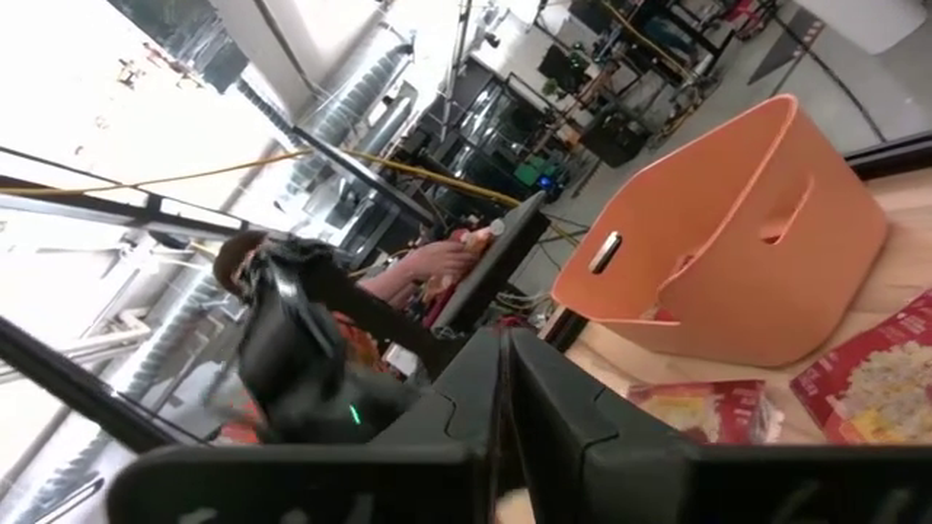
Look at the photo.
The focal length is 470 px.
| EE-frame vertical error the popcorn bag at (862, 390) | down: 0.11 m |
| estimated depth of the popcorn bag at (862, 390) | 0.27 m |
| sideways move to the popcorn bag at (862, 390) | right: 0.22 m |
